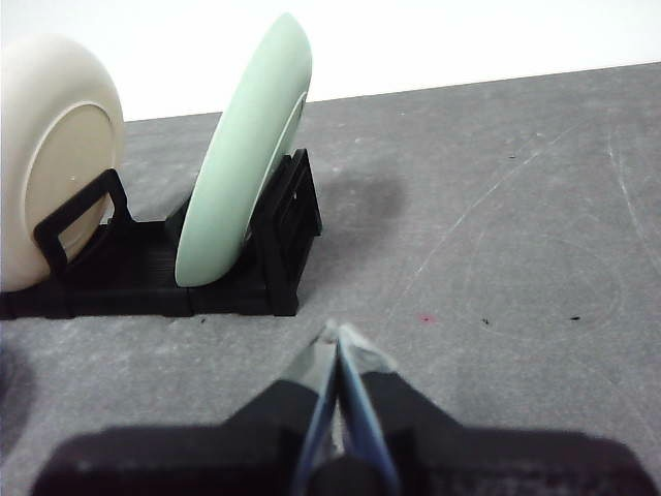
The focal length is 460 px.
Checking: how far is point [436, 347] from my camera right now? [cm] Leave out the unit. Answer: 28.2
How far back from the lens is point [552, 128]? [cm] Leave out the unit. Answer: 52.2
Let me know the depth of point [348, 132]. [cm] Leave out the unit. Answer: 61.1
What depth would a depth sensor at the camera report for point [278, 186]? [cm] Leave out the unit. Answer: 30.8
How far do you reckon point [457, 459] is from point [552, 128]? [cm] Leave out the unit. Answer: 54.2
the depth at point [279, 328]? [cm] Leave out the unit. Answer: 32.0
